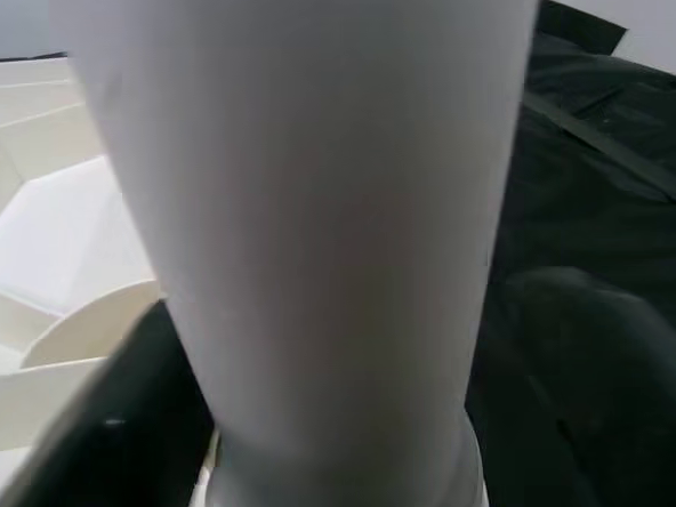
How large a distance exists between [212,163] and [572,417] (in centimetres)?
6.2

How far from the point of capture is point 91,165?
0.285 metres

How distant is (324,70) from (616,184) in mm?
268

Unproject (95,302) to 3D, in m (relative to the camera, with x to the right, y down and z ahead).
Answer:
(-0.085, 0.017, 0.162)

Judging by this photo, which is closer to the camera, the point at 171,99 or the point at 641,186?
the point at 171,99

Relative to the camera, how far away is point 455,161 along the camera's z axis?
4.9cm

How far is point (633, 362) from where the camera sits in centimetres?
6.3

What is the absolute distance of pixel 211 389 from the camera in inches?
2.48

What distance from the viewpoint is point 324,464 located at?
0.061 m

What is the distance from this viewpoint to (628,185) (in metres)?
0.256

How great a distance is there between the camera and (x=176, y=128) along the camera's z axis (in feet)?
0.147

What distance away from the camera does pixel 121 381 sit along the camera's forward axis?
0.196 feet

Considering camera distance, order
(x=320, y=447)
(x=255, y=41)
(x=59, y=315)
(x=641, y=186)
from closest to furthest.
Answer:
(x=255, y=41) → (x=320, y=447) → (x=59, y=315) → (x=641, y=186)

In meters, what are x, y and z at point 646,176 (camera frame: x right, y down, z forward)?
(0.179, -0.044, 0.263)

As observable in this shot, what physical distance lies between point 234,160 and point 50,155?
0.294 metres

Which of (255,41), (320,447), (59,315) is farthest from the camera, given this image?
(59,315)

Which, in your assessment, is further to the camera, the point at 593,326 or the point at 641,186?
the point at 641,186

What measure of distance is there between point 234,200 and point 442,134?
2.2 cm

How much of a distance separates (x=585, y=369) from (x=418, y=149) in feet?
0.149

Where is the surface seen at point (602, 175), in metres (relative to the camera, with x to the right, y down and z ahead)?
(0.154, -0.046, 0.265)

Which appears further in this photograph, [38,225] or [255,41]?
[38,225]

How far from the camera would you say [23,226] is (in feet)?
0.786
